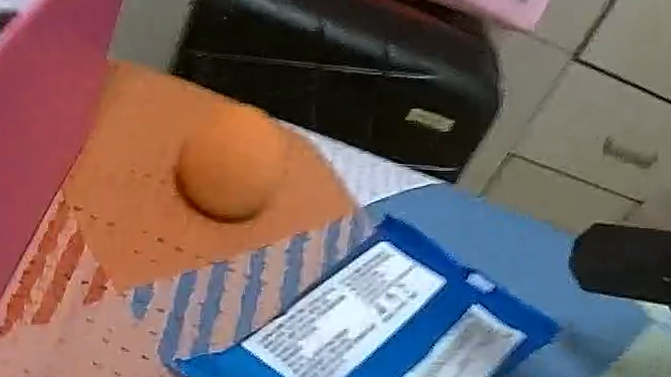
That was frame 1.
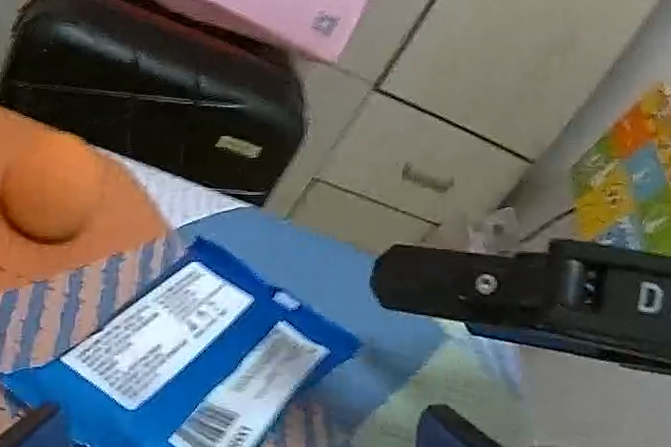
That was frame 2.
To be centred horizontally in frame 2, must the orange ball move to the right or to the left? right
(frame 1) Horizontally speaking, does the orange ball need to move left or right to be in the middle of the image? right
